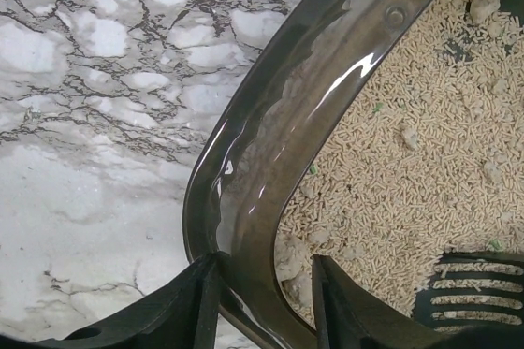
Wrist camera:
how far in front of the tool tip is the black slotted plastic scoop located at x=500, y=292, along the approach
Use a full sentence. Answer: The remaining forward travel before the fingers are even with the black slotted plastic scoop located at x=500, y=292 is 3.6 centimeters.
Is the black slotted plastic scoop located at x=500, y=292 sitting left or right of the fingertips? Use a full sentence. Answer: To grasp the black slotted plastic scoop located at x=500, y=292, the jaws have to slide right.
